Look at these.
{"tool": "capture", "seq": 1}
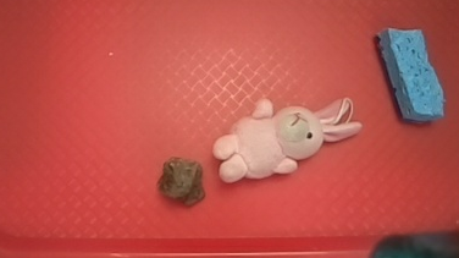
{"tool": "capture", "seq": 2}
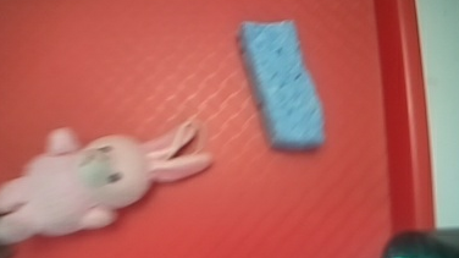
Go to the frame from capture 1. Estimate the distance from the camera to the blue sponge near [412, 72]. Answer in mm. About 278 mm
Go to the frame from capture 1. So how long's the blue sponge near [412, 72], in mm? About 68 mm
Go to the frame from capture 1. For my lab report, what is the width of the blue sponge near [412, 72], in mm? About 31 mm
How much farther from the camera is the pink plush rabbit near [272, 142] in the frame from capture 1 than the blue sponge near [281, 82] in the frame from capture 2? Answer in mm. 72 mm
